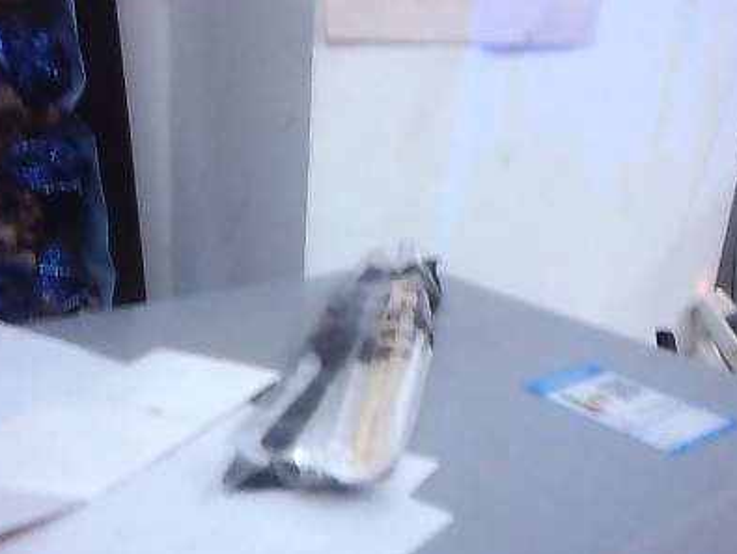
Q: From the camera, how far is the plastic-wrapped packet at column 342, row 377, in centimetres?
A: 29.3 centimetres
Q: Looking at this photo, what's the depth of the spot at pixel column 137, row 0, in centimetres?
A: 65.5 centimetres
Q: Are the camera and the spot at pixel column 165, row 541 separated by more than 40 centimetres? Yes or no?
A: no
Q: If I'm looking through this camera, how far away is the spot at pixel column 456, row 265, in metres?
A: 0.694 metres
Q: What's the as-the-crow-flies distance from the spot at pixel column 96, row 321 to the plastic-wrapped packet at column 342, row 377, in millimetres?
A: 119 millimetres
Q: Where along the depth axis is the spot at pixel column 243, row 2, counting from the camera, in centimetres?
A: 59.3 centimetres
